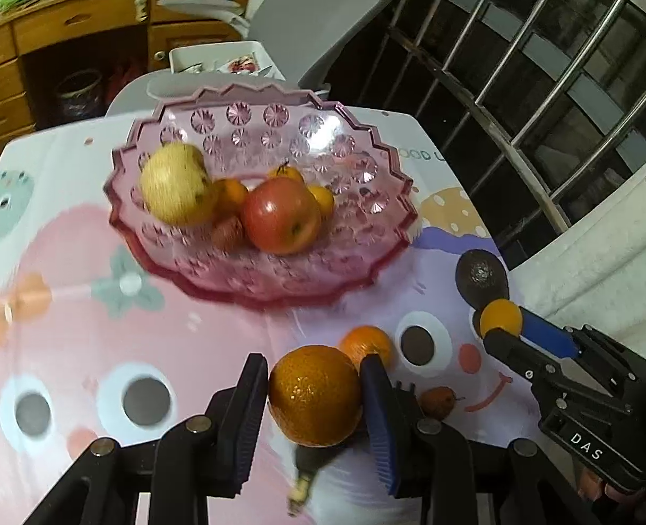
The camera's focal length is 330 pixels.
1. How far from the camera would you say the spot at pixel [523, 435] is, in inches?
10.9 inches.
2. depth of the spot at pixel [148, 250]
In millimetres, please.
204 millimetres.
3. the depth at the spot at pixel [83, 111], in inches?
39.8 inches.
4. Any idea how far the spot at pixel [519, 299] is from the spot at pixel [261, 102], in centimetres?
40.3 centimetres.
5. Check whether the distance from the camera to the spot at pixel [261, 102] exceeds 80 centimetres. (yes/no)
No.
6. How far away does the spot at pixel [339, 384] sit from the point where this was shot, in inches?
4.3 inches.
